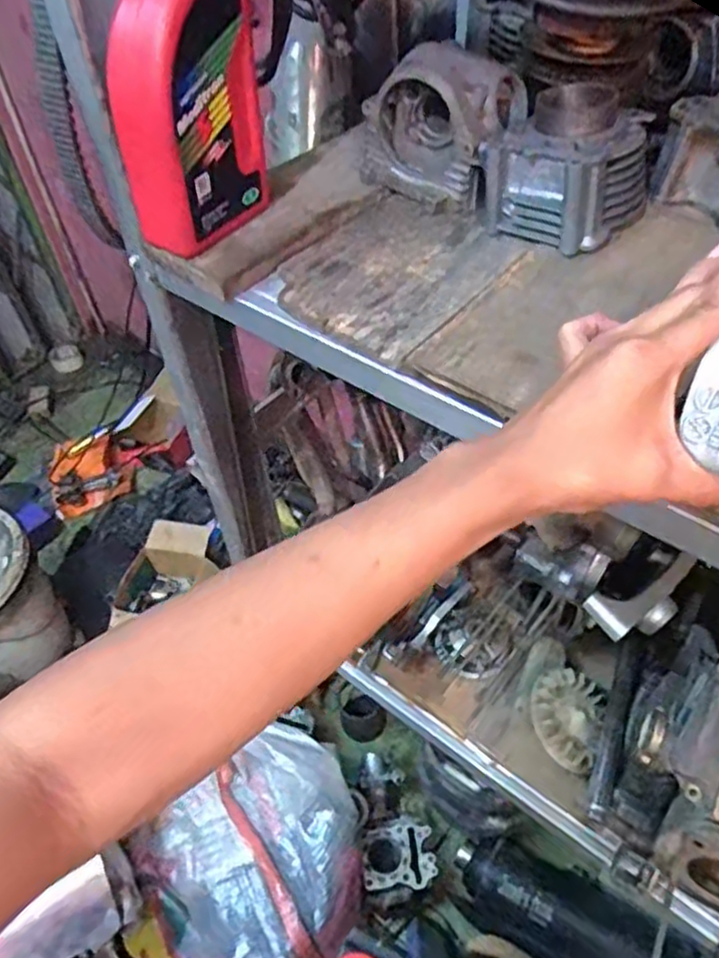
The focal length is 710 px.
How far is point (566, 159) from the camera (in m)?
0.543
